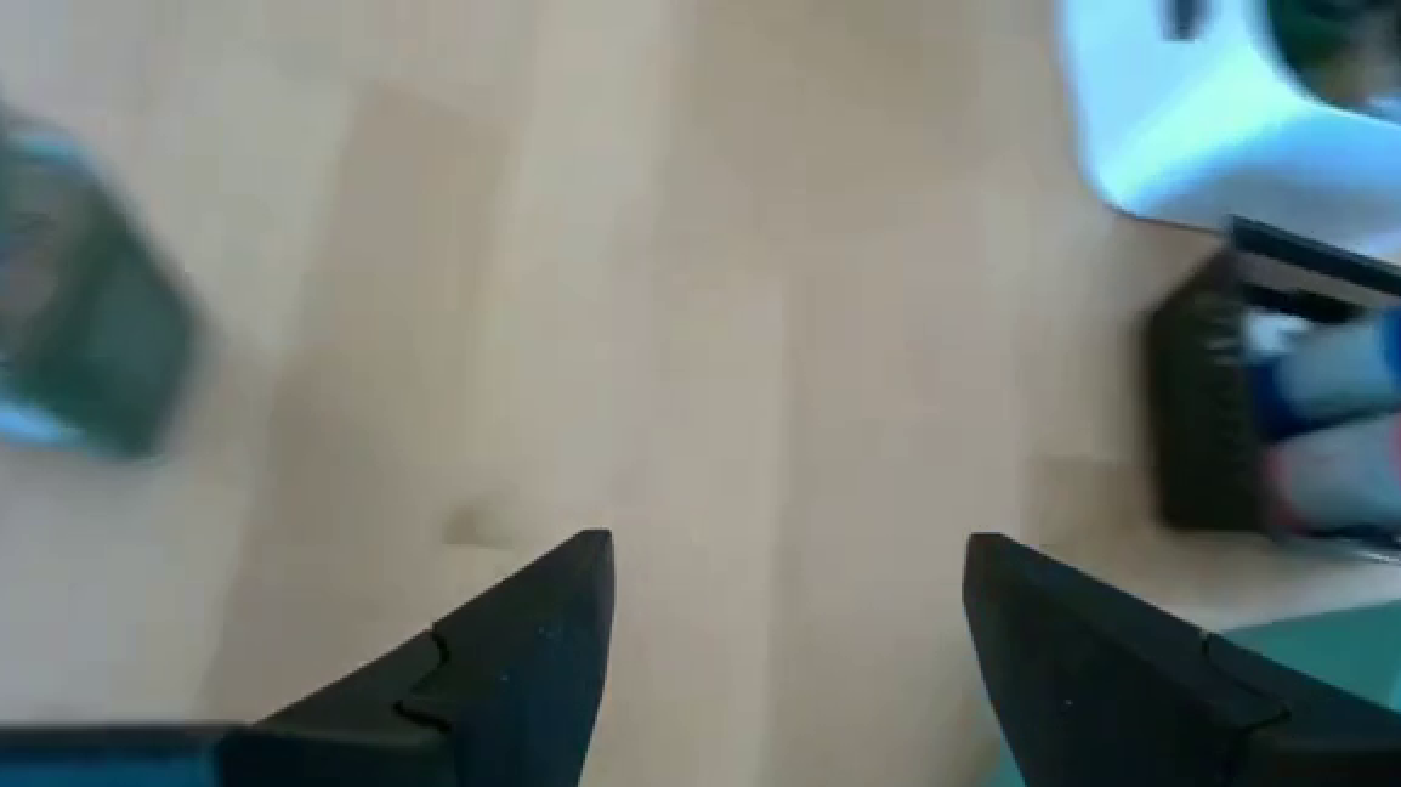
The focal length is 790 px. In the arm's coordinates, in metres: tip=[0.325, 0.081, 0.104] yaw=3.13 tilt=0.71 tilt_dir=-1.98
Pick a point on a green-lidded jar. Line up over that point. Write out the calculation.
Green-lidded jar: pixel (74, 316)
Spot straight below the gripper: (625, 612)
Offset right in the image ~ -0.110 m
Offset up in the image ~ 0.042 m
Image right, in the arm's axes = (cos(yaw), sin(yaw)) = (cos(3.13), sin(3.13)) = (-1.000, 0.012)
Image up, in the arm's axes = (-sin(yaw), cos(yaw)) = (-0.012, -1.000)
Move = offset right * image right + offset up * image up = -0.110 * (-1.000, 0.012) + 0.042 * (-0.012, -1.000) = (0.109, -0.043) m
Goal = tip + move = (0.325, 0.081) + (0.109, -0.043) = (0.434, 0.038) m
Length of the move = sqrt(0.109**2 + (-0.043)**2) = 0.117 m
Lined up before moving (within 0.02 m)? 0.117 >= 0.02, so no
